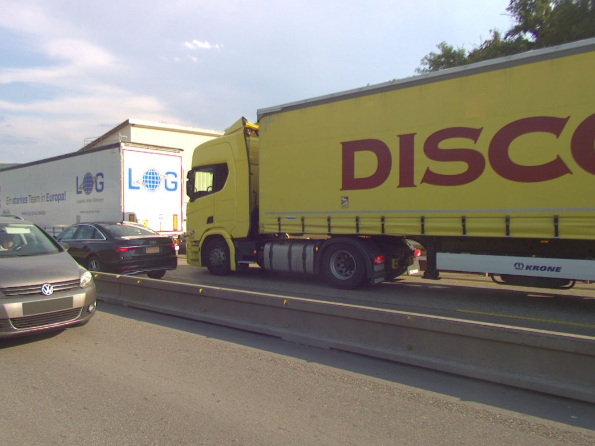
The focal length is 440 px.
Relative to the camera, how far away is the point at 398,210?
8.65 metres

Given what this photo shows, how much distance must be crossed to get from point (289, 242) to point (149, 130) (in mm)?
25838

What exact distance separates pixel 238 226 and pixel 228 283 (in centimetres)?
142

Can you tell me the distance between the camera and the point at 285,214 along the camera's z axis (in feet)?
33.1

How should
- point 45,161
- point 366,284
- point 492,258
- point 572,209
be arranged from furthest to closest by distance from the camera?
1. point 45,161
2. point 492,258
3. point 366,284
4. point 572,209

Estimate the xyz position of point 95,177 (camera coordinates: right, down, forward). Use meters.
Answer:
(-6.93, -1.53, 14.58)

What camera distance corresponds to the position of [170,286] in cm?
995

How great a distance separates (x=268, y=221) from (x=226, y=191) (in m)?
1.58

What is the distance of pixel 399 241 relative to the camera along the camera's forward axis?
10662 mm

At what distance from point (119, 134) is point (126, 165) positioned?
21.5 meters

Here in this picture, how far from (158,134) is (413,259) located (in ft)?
94.6

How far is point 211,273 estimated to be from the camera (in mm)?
11590

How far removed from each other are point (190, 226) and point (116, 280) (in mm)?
4661

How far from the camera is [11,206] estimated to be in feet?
62.6

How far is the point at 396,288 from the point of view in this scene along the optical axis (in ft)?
29.9

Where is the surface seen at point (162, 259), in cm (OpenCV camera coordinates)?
(-293, 78, 938)

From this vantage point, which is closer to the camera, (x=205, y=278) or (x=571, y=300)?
(x=571, y=300)

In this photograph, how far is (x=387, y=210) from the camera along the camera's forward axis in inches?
346

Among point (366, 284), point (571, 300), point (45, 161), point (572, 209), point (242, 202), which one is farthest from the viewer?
point (45, 161)

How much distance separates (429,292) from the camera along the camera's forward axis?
28.7 ft

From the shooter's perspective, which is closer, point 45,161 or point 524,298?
point 524,298

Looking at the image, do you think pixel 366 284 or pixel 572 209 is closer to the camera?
pixel 572 209

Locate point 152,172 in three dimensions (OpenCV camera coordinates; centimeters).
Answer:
(-500, -169, 1480)
